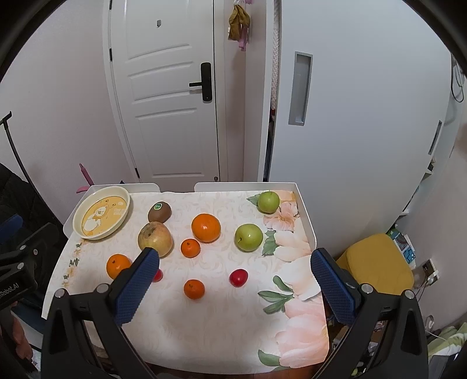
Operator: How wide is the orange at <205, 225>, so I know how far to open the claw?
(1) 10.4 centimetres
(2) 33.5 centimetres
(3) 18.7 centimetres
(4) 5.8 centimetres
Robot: (4) 5.8 centimetres
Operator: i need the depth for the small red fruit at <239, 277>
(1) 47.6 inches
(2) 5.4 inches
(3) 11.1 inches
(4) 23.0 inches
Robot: (3) 11.1 inches
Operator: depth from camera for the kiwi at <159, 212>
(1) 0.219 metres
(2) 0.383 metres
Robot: (2) 0.383 metres
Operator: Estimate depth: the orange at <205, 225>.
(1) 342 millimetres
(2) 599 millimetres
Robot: (1) 342 millimetres
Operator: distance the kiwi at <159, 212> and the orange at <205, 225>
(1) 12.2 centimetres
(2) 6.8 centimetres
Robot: (1) 12.2 centimetres
